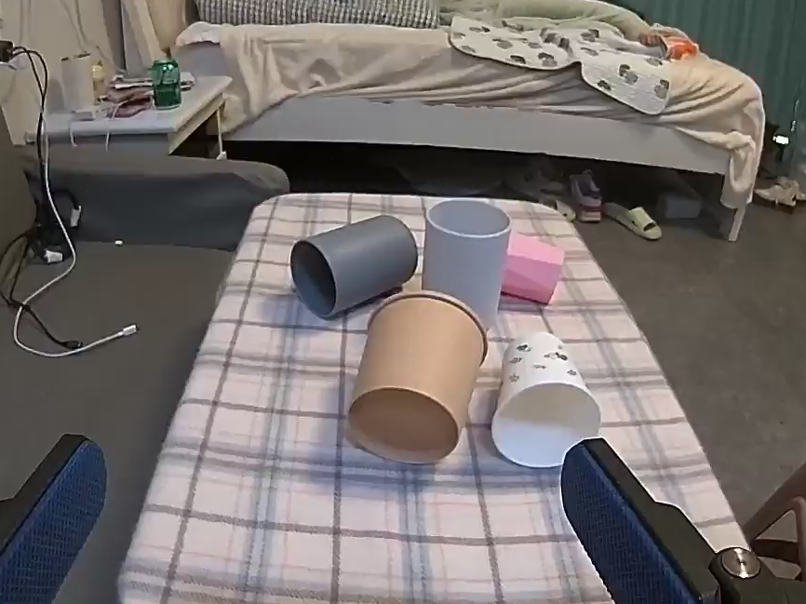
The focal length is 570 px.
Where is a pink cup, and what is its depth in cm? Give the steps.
Position in the image: (530, 268)
Edges: (527, 301), (539, 237)
Apparent size = √((539 − 527)² + (301 − 237)²) = 65 px
Physical size ≈ 6.2 cm
Depth = focal length × physical size ÷ apparent size = 570 × 6.2 ÷ 65 = 54.4 cm
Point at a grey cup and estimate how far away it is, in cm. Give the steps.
Position in the image: (466, 262)
Edges: (422, 253), (505, 267)
Apparent size = √((505 − 422)² + (267 − 253)²) = 84 px
Physical size ≈ 6.8 cm
Depth = focal length × physical size ÷ apparent size = 570 × 6.8 ÷ 84 = 46.1 cm
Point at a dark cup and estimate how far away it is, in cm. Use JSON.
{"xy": [351, 264], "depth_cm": 48.6}
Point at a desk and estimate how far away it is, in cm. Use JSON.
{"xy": [354, 536], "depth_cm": 31.8}
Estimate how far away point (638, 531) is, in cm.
7.4
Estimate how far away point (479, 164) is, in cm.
203.2
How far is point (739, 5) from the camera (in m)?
2.501
